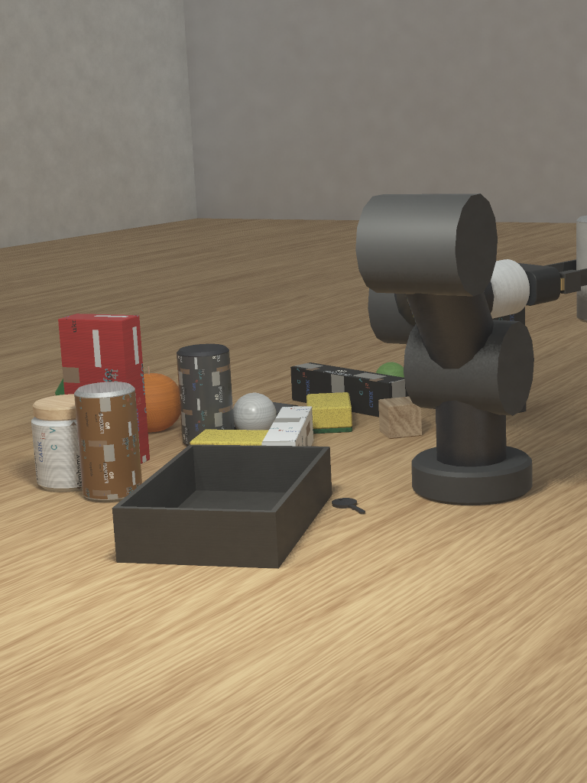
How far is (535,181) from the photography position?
426.7cm

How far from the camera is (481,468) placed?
1380 mm

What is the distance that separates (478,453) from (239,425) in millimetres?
393

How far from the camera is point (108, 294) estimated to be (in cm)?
310.8

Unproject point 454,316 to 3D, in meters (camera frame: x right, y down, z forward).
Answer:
(0.159, -0.074, 1.311)

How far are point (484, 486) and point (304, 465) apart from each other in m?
0.196

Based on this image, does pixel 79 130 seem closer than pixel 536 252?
No

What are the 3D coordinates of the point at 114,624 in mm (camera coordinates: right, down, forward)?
(-149, 193, 1102)

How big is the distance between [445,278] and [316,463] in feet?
0.793

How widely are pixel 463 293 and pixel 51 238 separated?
11.190 ft

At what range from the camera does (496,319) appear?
171.4 centimetres

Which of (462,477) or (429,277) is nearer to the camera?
(429,277)

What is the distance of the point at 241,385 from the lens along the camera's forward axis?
6.632 ft

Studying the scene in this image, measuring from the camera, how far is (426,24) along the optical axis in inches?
172.44

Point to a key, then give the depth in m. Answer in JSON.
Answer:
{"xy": [347, 504], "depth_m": 1.386}

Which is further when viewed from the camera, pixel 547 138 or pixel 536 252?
pixel 547 138

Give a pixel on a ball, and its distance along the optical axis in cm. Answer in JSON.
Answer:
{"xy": [254, 412], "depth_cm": 166.8}

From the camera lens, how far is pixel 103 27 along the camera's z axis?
15.159ft

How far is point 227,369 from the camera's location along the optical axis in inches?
64.90
